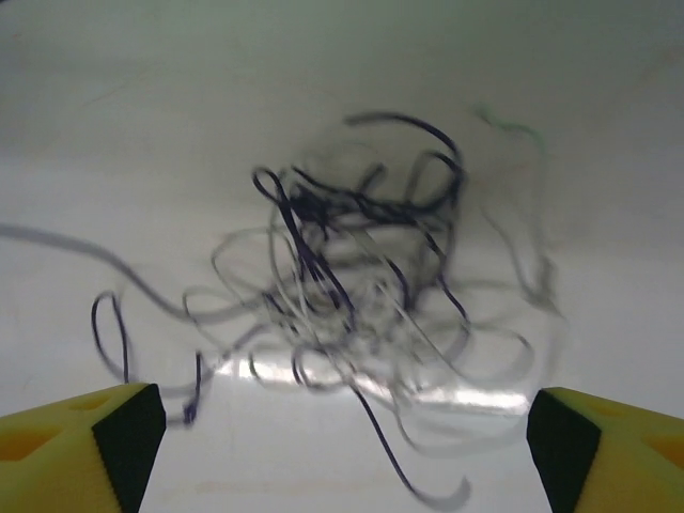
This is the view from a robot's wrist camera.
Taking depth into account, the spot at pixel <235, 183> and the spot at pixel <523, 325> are 5.2 inches apart.
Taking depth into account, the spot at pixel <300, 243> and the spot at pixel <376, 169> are 1.7 inches apart.
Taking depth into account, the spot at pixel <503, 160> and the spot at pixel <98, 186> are 7.0 inches apart.
